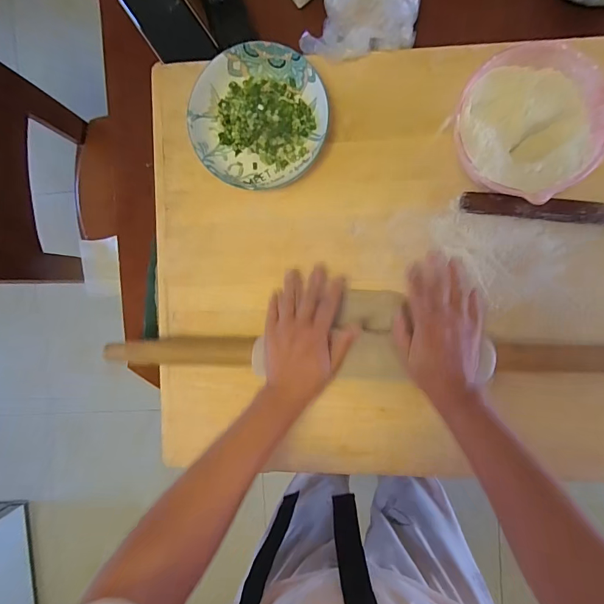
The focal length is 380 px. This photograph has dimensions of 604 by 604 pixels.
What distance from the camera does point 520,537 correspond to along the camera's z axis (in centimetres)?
30.9

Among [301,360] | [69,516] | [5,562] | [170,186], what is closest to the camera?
[301,360]

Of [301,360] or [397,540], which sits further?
[397,540]

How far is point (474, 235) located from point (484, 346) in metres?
0.147

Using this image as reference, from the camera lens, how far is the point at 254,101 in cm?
48.2

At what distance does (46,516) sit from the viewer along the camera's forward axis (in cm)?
140.0

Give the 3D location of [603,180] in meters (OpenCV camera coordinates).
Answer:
(0.396, -0.159, 0.481)

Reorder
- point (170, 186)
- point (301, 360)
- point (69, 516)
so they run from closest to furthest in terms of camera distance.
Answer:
point (301, 360)
point (170, 186)
point (69, 516)

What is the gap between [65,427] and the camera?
1.490m

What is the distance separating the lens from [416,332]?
0.420 metres

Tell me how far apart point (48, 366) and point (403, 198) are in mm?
1565

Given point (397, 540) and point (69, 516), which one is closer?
point (397, 540)

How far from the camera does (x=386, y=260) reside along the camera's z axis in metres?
0.492

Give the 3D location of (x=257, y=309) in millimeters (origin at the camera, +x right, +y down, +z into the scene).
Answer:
(-60, 10, 527)

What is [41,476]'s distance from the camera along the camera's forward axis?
56.12 inches

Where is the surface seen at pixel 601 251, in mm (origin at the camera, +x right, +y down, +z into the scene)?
(370, -63, 451)

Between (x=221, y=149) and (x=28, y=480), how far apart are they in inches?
59.99

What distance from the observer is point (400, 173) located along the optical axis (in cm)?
48.7

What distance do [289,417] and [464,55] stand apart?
0.484m

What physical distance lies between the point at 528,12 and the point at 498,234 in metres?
0.283

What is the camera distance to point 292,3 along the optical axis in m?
0.538

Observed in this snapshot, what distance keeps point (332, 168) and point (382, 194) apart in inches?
2.91

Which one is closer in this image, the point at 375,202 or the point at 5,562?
the point at 375,202
